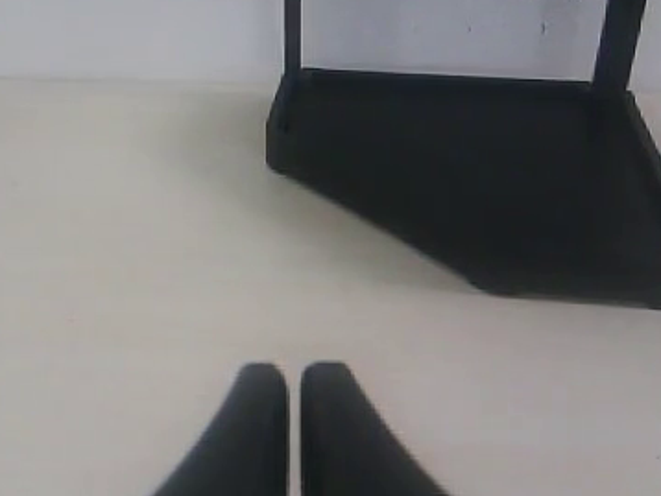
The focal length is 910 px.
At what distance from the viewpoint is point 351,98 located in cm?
63.6

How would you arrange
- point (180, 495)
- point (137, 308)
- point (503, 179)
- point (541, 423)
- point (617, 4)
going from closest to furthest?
point (180, 495) < point (541, 423) < point (137, 308) < point (503, 179) < point (617, 4)

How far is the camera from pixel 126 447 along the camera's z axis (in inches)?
14.73

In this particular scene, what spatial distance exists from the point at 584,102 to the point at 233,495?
59.3cm

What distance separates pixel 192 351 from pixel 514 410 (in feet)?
0.485

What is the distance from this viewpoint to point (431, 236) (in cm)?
48.8

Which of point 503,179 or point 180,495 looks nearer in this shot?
point 180,495

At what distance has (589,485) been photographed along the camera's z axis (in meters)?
0.360

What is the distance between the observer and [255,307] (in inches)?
17.88

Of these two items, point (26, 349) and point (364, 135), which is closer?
point (26, 349)

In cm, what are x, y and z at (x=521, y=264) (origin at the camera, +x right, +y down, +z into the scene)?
(9.7, 0.8, 46.5)

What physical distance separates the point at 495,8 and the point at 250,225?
10.02 inches

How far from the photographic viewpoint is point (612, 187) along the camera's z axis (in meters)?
0.530

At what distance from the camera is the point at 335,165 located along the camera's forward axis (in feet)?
1.817

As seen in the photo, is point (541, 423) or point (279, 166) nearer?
point (541, 423)

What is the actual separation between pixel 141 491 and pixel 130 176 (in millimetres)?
253

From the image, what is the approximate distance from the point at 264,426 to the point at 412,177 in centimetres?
45.1

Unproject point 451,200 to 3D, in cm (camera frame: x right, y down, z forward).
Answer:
(6.9, -2.7, 51.9)

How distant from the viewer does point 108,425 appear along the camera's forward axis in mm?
385

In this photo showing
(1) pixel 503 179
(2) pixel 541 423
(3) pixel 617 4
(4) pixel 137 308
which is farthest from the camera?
(3) pixel 617 4

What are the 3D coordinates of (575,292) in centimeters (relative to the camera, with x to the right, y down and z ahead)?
(12.2, 2.2, 46.0)

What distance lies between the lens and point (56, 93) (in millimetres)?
668

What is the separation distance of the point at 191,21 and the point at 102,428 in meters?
0.367
